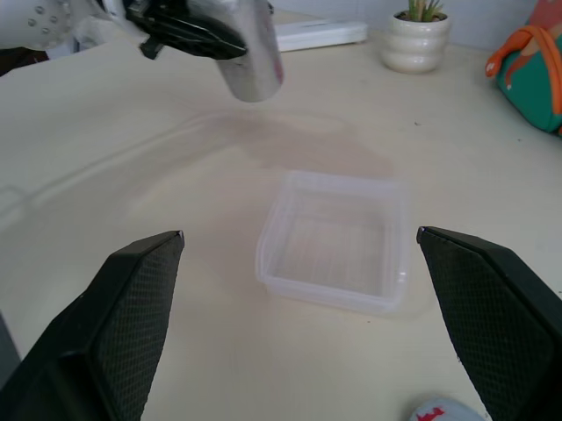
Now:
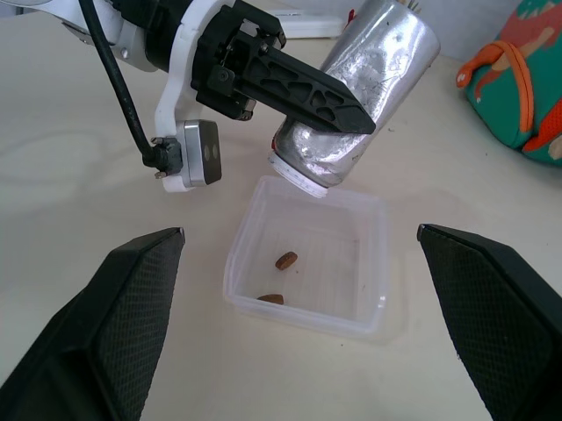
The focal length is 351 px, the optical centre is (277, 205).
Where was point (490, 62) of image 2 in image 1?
[519, 48]
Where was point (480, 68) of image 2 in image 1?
[510, 55]
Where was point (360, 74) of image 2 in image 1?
moved
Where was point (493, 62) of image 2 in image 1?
[522, 48]
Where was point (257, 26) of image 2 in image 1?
moved
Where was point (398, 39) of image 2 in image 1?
moved
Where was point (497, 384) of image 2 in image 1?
on the gripper
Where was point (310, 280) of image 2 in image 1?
[337, 262]
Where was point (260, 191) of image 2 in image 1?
[288, 184]
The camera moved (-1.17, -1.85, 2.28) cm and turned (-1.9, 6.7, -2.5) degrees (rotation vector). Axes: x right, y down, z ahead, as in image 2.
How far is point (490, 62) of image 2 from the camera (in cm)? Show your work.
Match in image 1: (519, 48)
Lens distortion: small
With the camera's turn undone = (519, 48) rotated by (1.9, -6.7, 2.5) degrees = (472, 55)
Disparity in x = 472 − 490 = -18 px
Pixels from centre = 472 − 277 = 195 px
Depth = (focal length × move right − pixels from centre × move ahead) / disparity = (351 × (-1.17) − 195 × 2.28) / (-18) = (-410.67 − 444.6) / (-18) = -855.27 / (-18) = 47.5 cm
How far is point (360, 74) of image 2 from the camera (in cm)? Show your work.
Match in image 1: it moved, so can't triangulate
Depth by eye ≈ 19.3 cm
